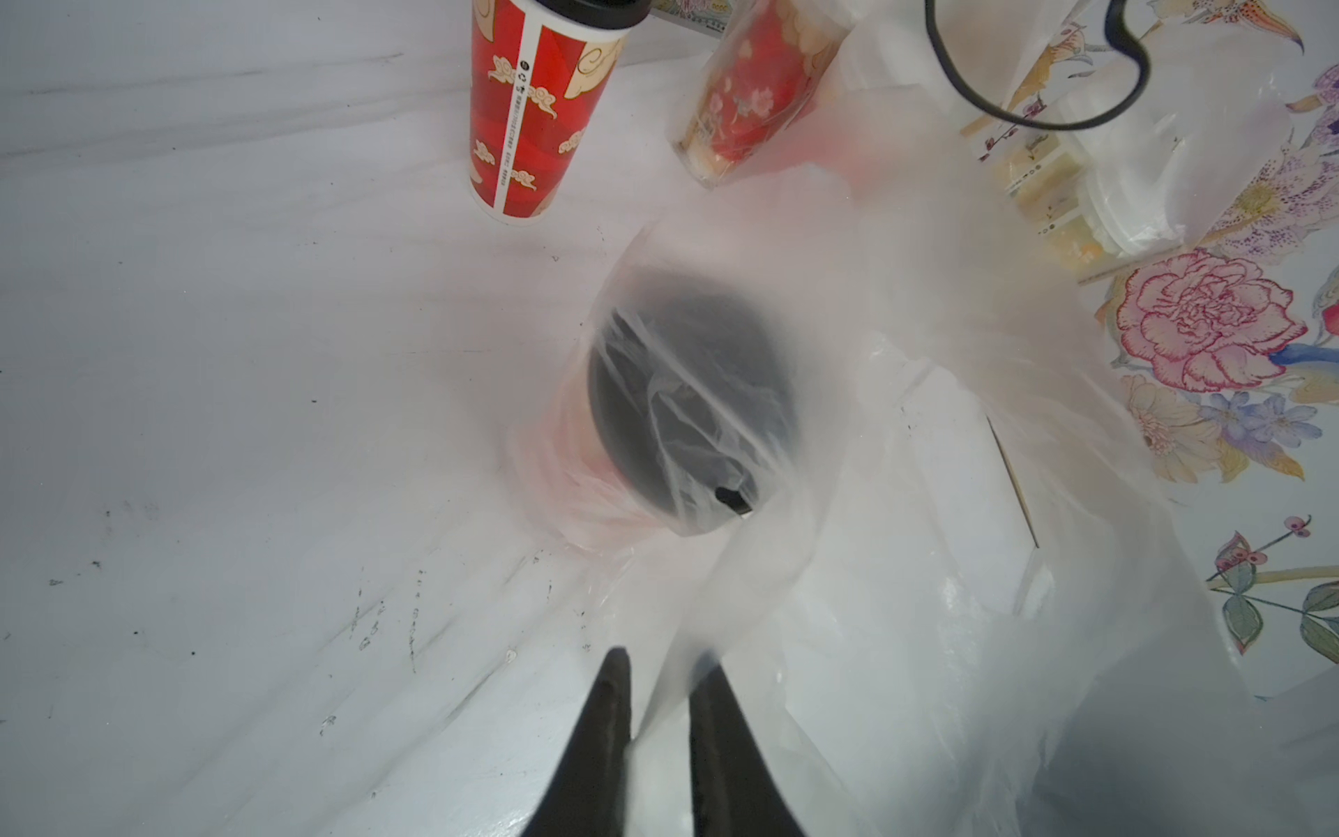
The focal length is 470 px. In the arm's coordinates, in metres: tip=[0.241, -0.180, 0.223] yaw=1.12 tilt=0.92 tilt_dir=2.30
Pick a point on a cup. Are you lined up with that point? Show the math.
Cup: at (546, 47)
Spot straight below the gripper: (501, 622)
Error right in the picture ≈ -0.030 m (measured in the arm's xy plane; from this camera angle, the point appears right of the landing spot)
Error up in the picture ≈ 0.240 m
Picture right, in the arm's axes = (cos(yaw), sin(yaw)) = (cos(1.12), sin(1.12)) = (0.436, 0.900)
Picture up, in the arm's axes = (-sin(yaw), cos(yaw)) = (-0.900, 0.436)
Move = error right × picture right + error up × picture up = -0.030 × (0.436, 0.900) + 0.240 × (-0.900, 0.436) = (-0.229, 0.078) m
Goal = tip + move = (0.241, -0.180) + (-0.229, 0.078) = (0.012, -0.102) m
Distance to move = √((-0.229)² + 0.078²) = 0.242 m
Lined up (within 0.02 m)? 0.242 ≥ 0.02, so no
